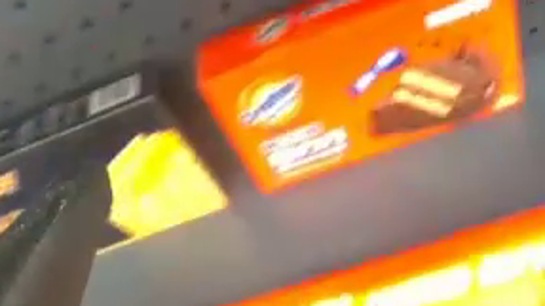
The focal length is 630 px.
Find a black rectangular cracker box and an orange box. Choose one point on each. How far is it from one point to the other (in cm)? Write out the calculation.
Black rectangular cracker box: at (109, 124), depth ≈ 35.7 cm
Orange box: at (384, 63), depth ≈ 35.6 cm
Offset in the image plane ≈ 16.1 cm
Depth offset = 35.7 - 35.6 = 0.1 cm
Total distance = √(offset in the image plane² + depth offset²) = √(16.1² + 0.1²) = 16.1 cm
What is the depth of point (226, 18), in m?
0.366
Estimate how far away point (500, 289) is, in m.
0.217
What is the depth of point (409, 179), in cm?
38.9
